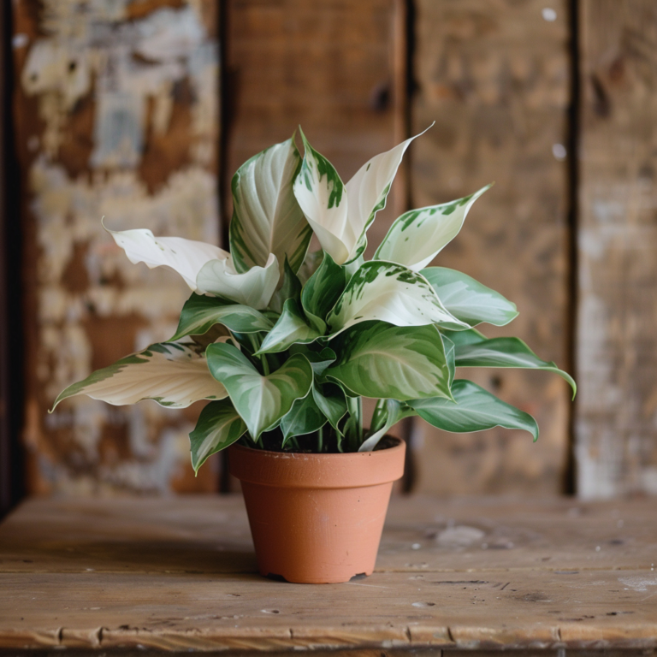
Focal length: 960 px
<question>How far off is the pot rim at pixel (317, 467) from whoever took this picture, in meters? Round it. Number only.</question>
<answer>0.71</answer>
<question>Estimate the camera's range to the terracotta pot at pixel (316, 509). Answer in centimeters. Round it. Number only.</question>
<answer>72</answer>
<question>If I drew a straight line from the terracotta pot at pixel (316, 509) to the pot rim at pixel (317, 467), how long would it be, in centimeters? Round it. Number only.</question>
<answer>3</answer>
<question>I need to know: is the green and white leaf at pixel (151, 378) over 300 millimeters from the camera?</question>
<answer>yes</answer>
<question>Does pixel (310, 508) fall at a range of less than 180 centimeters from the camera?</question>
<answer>yes</answer>
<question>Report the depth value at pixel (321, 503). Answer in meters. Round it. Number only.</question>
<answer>0.72</answer>
